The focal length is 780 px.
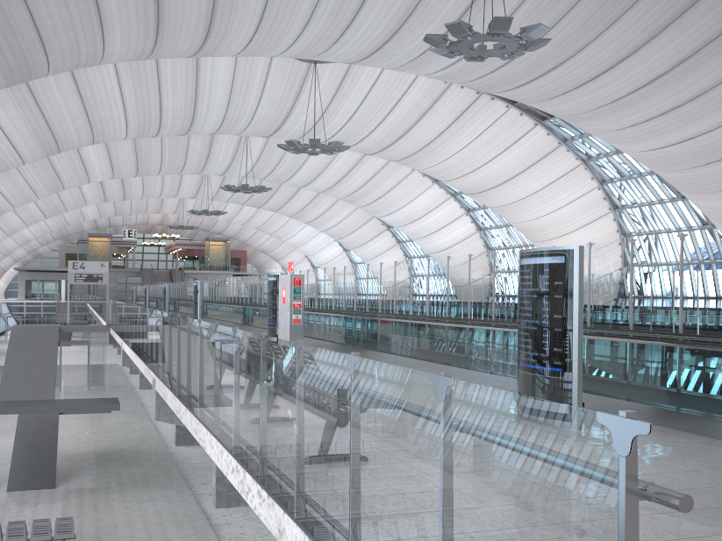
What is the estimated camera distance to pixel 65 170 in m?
60.3

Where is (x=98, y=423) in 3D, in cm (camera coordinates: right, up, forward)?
(-1266, -737, 3719)

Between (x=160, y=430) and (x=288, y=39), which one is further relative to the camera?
(x=160, y=430)

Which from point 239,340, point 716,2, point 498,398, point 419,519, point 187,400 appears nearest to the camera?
point 498,398

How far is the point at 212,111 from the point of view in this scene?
1824 inches

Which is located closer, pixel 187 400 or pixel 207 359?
pixel 207 359

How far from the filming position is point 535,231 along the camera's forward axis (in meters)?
57.3

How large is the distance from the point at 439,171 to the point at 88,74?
81.4 feet

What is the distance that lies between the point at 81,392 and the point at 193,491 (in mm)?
26544

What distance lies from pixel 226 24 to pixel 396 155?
2561cm

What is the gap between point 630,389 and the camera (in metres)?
8.86

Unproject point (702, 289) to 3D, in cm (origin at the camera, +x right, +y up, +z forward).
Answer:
(432, -25, 991)

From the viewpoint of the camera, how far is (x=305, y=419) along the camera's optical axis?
4.39 m

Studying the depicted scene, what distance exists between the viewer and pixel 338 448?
3.84 meters

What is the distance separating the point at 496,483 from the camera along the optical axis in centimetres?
240

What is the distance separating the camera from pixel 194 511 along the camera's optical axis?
73.1 feet

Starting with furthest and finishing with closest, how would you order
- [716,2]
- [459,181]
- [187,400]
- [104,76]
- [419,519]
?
[459,181] > [104,76] > [716,2] > [187,400] > [419,519]

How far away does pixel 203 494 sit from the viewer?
24.6 m

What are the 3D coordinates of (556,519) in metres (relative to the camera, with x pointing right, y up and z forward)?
(0.53, -0.68, 2.10)

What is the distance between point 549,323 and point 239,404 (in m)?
3.63

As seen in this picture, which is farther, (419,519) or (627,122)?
(627,122)

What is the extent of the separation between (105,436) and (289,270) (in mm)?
19225

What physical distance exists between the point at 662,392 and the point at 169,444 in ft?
90.5
